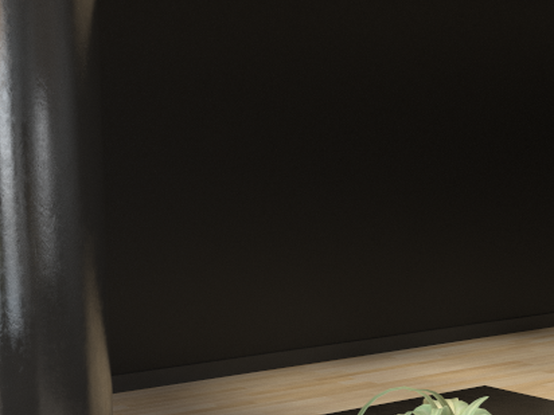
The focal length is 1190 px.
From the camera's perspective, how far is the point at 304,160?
8883 millimetres

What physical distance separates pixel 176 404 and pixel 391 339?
7.97 feet

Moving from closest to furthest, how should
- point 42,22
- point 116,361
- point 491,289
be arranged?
point 42,22, point 116,361, point 491,289

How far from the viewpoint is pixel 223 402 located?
7.70 meters

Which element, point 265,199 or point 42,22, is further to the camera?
point 265,199

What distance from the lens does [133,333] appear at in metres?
8.07

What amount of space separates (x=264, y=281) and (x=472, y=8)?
2.78 meters

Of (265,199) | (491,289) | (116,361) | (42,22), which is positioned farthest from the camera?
(491,289)

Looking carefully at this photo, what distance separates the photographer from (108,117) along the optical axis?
311 inches

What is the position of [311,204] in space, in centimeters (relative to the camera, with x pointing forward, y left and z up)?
(894, -25, 1)

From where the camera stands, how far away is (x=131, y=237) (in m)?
8.03

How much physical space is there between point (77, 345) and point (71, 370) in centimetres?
8

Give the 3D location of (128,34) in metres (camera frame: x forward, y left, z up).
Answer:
(7.96, 0.97, 1.10)

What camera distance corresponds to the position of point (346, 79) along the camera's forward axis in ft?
29.8

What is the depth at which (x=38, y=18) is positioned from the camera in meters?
3.38

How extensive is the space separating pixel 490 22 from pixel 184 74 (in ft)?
9.43

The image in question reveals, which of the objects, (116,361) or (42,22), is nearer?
(42,22)

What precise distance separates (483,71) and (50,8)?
271 inches

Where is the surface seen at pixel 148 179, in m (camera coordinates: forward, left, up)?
(8.09, 0.86, 0.19)

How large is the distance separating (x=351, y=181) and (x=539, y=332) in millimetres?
2406

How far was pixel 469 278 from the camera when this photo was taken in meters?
9.98

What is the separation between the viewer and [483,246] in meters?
10.1
